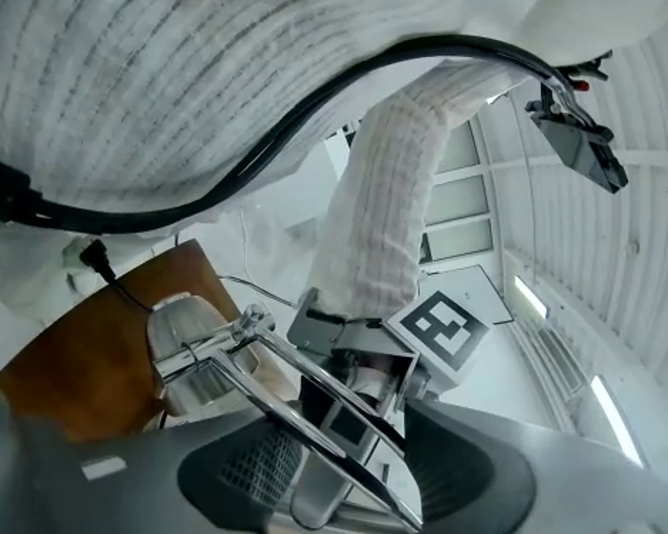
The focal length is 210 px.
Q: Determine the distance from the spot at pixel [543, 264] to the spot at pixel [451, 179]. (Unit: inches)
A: 91.6 in
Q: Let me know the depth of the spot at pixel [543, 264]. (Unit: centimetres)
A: 247.2 cm
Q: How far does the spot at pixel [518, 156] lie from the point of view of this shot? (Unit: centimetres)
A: 240.9 cm
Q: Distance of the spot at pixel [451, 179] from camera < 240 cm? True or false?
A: false
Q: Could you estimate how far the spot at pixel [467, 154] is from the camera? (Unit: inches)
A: 139.2 in
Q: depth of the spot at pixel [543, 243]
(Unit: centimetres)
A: 238.4 cm
